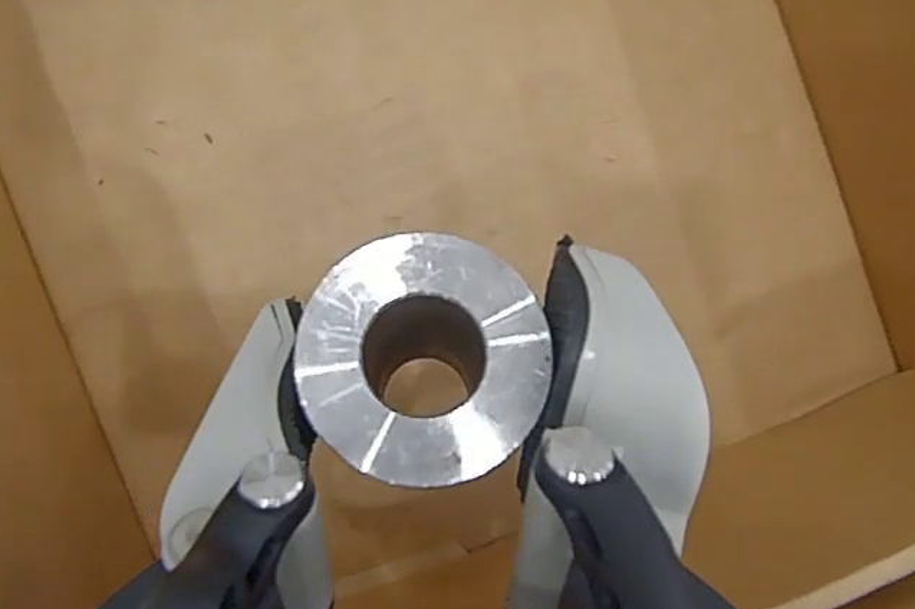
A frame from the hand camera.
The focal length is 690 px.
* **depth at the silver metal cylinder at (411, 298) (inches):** 4.3
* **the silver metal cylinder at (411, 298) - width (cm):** 4.0
